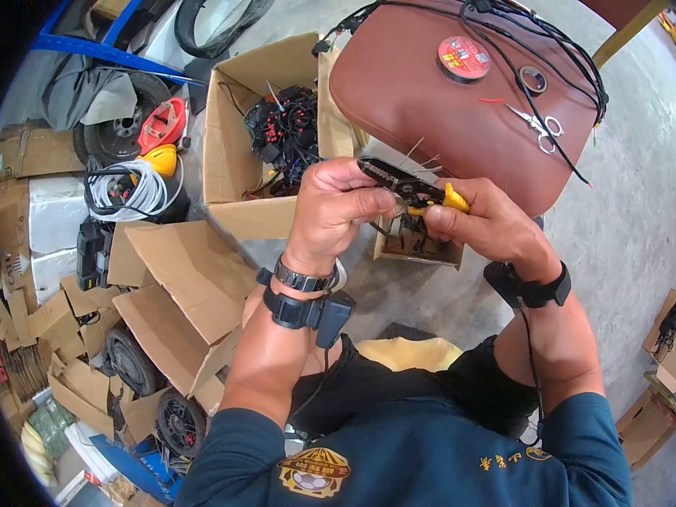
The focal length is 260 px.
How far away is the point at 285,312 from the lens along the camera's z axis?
280 mm

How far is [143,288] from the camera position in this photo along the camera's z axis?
79.0 centimetres

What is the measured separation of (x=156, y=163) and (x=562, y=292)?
3.905 feet

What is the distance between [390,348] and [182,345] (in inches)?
27.25

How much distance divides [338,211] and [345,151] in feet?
1.340

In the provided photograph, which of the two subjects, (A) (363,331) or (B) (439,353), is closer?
(B) (439,353)

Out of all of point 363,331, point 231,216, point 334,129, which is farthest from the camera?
point 363,331

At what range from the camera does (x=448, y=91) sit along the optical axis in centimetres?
26.5

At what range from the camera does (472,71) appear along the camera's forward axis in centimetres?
24.0

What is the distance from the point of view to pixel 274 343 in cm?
28.7

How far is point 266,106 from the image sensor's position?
2.222 ft

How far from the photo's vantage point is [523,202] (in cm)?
27.3

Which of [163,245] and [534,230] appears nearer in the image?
[534,230]

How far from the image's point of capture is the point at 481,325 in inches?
29.58

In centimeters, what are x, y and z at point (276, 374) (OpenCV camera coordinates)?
(-7.8, 14.6, 28.8)

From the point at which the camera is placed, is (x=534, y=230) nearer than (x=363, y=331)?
Yes

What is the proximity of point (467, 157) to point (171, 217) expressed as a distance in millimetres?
968

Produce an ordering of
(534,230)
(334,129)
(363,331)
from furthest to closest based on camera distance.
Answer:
(363,331) > (334,129) > (534,230)

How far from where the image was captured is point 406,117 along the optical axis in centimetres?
28.7

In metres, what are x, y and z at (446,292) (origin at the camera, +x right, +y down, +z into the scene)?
(0.336, 0.121, 0.755)

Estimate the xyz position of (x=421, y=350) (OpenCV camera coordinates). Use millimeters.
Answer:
(186, 220, 537)

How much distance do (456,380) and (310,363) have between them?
271mm

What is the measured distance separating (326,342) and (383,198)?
0.592 ft
